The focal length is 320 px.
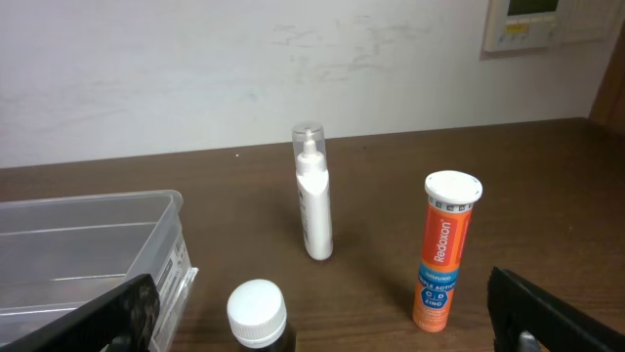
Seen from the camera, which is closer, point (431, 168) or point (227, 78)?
point (431, 168)

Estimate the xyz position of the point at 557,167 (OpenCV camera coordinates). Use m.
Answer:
(0.374, -0.011, 0.474)

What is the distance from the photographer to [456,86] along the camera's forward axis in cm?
60.6

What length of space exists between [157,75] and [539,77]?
2.356 feet

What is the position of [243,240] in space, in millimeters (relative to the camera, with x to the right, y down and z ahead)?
(-79, 78, 381)

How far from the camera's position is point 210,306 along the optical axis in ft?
0.984

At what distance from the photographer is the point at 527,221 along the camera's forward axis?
372 millimetres

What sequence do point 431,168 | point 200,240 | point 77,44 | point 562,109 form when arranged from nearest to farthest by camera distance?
point 200,240
point 431,168
point 77,44
point 562,109

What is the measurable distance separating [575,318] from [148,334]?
3.91 inches

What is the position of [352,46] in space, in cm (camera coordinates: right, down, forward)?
(7.5, -22.8, 56.3)

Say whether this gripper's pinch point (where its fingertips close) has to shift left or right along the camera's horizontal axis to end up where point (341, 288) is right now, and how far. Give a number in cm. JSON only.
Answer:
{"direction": "right", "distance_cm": 3.1}

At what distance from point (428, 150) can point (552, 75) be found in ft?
0.986

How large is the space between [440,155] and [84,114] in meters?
0.656

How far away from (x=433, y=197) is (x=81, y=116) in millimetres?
658

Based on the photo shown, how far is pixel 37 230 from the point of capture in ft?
1.040

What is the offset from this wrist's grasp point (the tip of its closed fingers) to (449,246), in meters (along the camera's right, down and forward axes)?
(0.095, 0.014, 0.119)

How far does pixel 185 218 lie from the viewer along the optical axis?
42.9cm

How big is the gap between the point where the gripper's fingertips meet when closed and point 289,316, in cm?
21.2

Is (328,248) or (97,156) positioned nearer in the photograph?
(328,248)

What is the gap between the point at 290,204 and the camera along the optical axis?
0.439 m

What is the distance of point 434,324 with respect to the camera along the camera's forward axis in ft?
0.841

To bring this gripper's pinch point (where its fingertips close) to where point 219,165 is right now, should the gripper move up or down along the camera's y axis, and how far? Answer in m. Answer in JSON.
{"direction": "up", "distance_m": 0.051}

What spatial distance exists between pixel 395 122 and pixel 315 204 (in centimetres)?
39.2

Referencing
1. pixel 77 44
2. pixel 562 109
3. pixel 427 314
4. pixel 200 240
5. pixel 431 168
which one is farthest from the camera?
pixel 562 109

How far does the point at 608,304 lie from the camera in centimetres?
27.1

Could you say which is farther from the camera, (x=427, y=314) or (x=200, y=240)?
(x=200, y=240)

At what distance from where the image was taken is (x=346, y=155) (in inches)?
22.11
